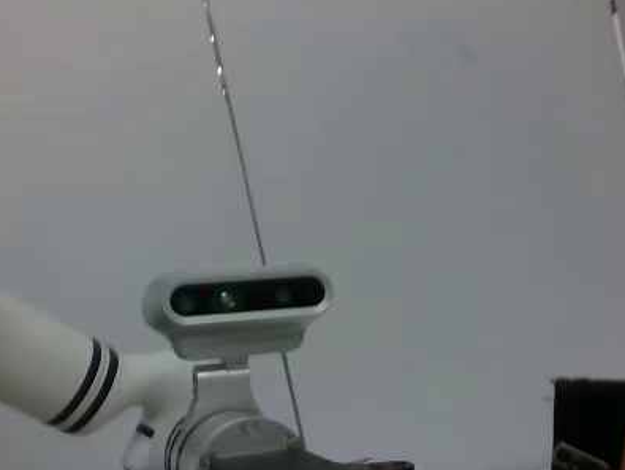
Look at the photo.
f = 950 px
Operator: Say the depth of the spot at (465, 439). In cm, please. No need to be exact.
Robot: Along the camera's viewing axis, the spot at (465, 439) is 94 cm out.
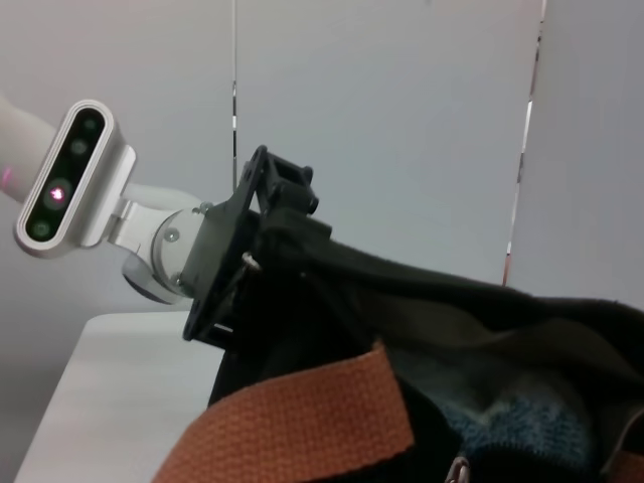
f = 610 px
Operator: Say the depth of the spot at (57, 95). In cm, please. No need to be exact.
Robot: Along the camera's viewing axis, the spot at (57, 95) is 73 cm out.
